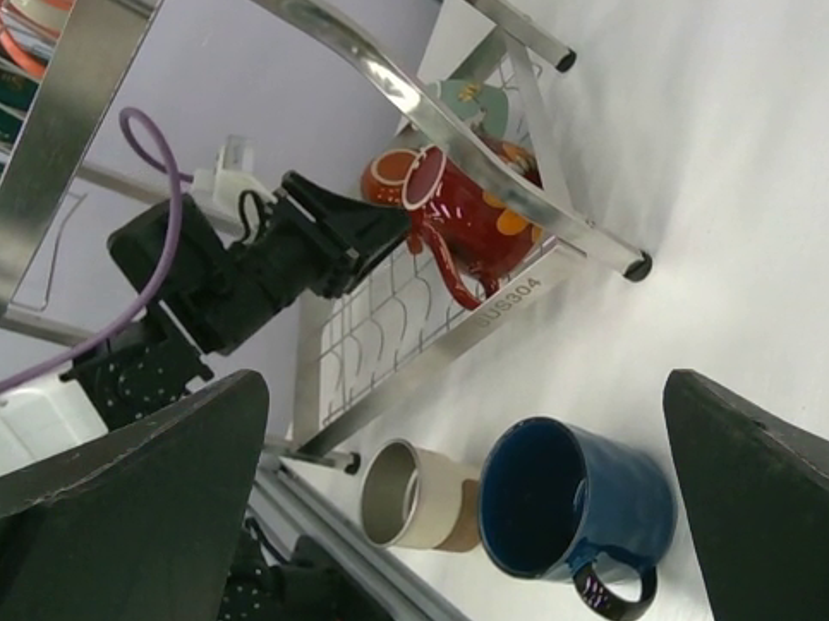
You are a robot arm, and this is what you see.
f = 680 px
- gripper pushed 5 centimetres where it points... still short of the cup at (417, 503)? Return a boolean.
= True
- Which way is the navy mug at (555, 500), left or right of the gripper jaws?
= right
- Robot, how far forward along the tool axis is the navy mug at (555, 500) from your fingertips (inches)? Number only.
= 3.8
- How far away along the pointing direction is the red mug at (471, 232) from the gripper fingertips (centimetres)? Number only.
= 27.0
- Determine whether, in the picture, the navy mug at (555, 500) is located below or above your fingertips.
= Below
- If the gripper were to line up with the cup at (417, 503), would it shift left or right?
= left
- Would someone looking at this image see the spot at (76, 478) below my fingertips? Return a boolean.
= True
